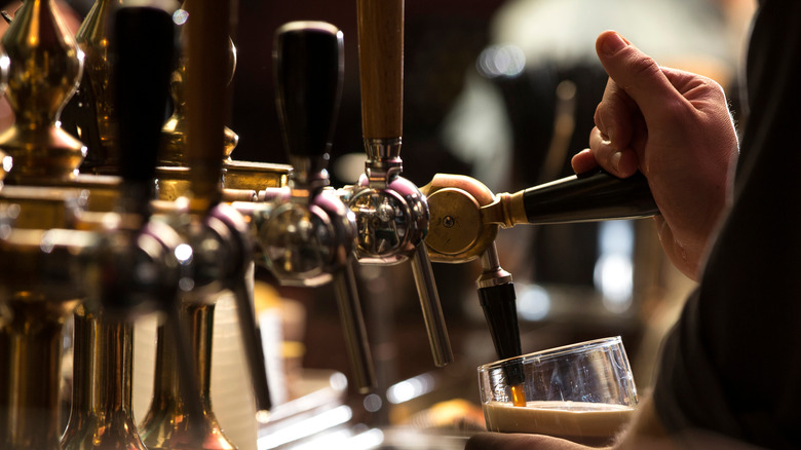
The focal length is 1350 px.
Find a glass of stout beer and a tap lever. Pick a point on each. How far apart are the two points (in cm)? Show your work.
Glass of stout beer: pixel (561, 391), depth ≈ 87.8 cm
Tap lever: pixel (315, 207), depth ≈ 68.5 cm
Difference in the image plane ≈ 18.8 cm
Depth difference = 87.8 - 68.5 = 19.3 cm
Distance = sqrt(difference in the image plane^2 + depth difference^2) = sqrt(18.8^2 + 19.3^2) = 26.9 cm
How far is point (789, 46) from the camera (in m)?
0.686
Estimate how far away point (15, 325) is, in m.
0.678
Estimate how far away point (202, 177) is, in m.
0.666
